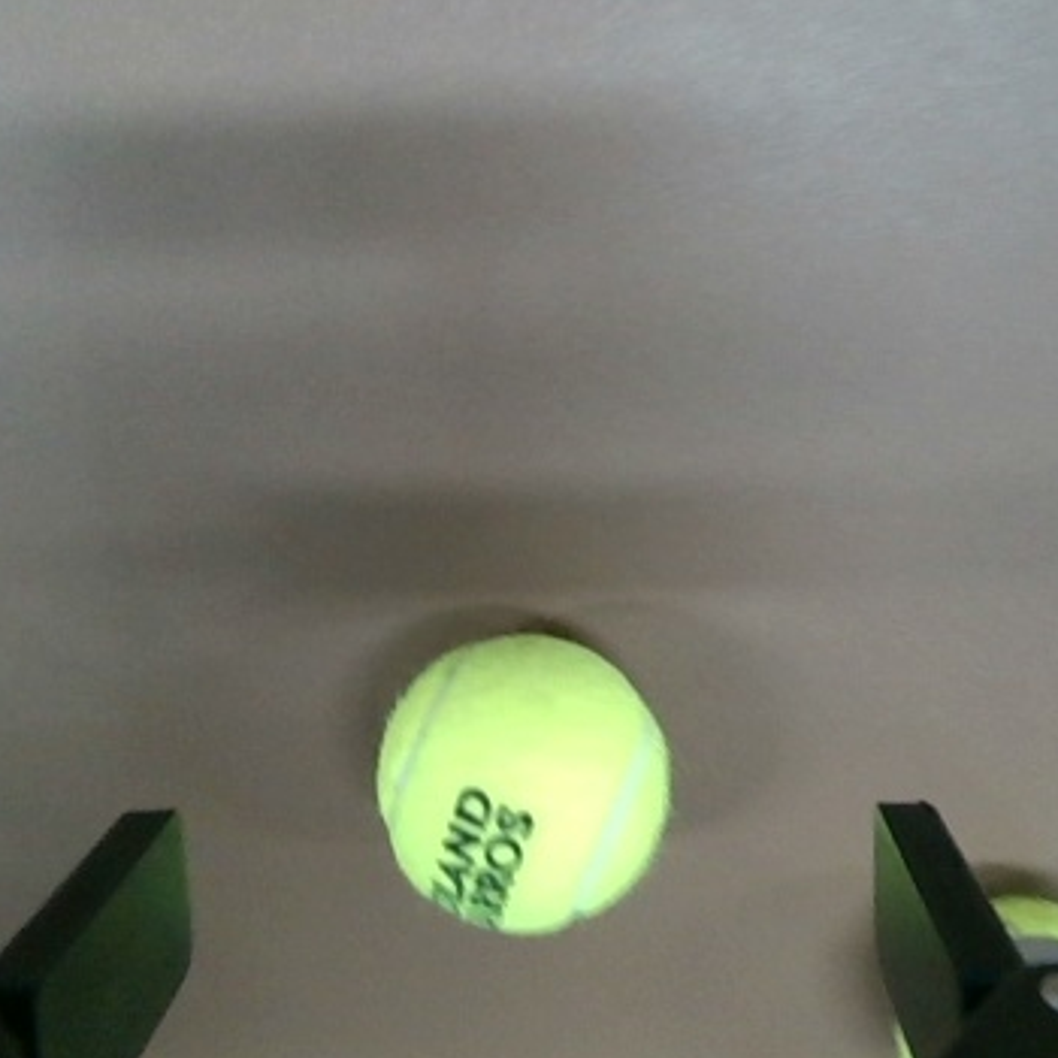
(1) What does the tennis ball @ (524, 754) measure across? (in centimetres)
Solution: 7 cm
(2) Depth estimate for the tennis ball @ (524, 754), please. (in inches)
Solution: 10 in
